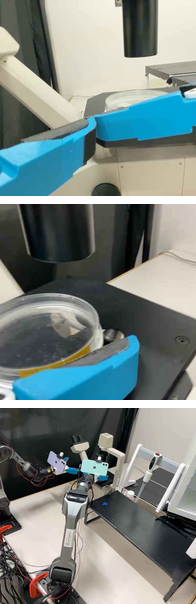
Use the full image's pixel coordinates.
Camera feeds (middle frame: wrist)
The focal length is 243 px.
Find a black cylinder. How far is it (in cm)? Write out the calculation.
Pixel: (58, 224)
Edges: (21, 222), (93, 219)
Size in pixels = sqrt((93 - 21)^2 + (222 - 219)^2) = 72 px
Real size ≈ 4.2 cm
Distance = focal length * real size / size in pixels = 243 * 4.2 / 72 = 14.2 cm
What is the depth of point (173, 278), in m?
0.78
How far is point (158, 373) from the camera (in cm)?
18.4
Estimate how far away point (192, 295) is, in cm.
68.9
